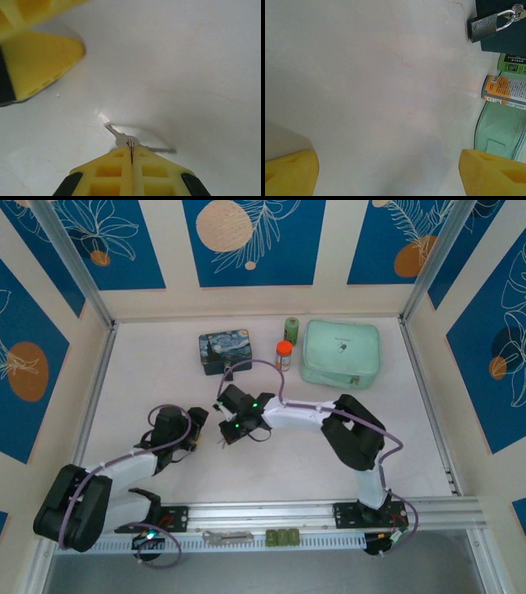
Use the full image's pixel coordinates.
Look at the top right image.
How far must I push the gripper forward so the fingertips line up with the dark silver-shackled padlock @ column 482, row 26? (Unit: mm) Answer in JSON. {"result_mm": 152}
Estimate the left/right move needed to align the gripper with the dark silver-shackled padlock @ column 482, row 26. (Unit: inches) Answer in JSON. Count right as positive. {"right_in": 4.3}
